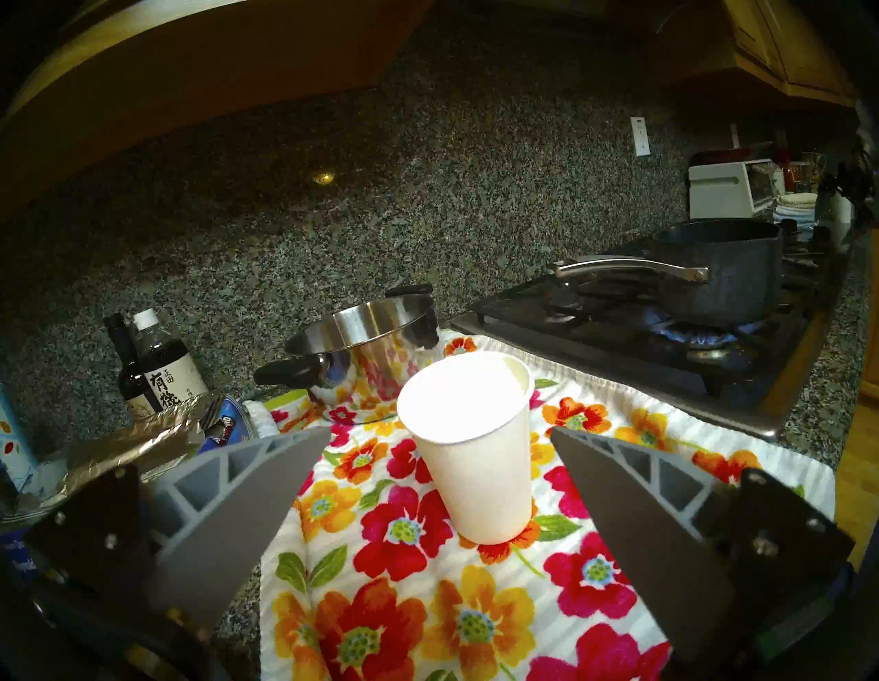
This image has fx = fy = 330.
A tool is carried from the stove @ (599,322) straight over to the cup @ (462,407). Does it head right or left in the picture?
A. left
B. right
A. left
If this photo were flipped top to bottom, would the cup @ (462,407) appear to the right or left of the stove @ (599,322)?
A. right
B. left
B. left
